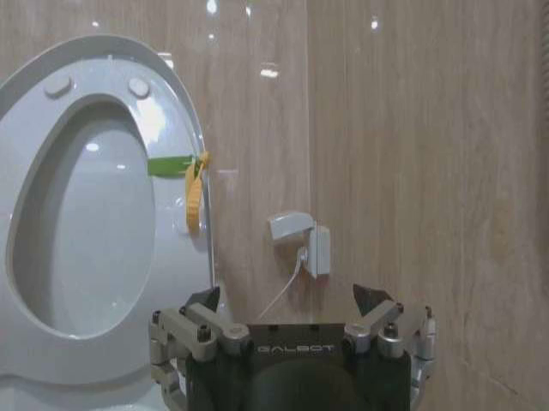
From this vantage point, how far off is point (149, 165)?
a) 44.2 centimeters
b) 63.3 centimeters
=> a) 44.2 centimeters
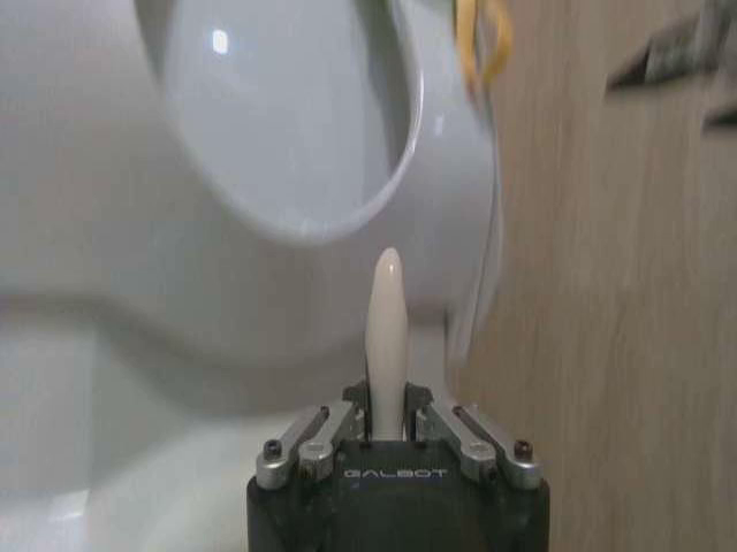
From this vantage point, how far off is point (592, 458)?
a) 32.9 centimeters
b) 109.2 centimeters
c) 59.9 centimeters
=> c) 59.9 centimeters
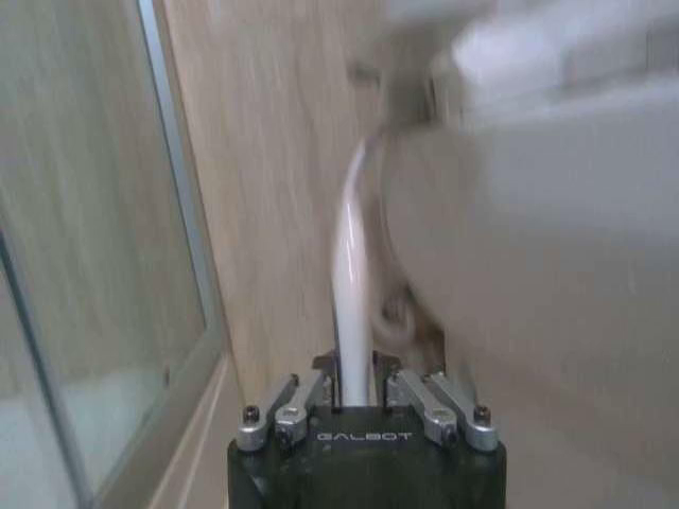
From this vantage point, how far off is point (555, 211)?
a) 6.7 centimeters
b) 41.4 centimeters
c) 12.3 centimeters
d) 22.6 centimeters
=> d) 22.6 centimeters
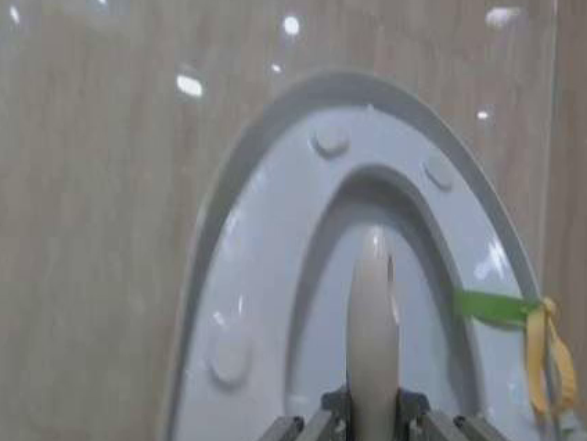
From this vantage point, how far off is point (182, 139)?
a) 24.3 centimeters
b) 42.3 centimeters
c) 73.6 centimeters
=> c) 73.6 centimeters
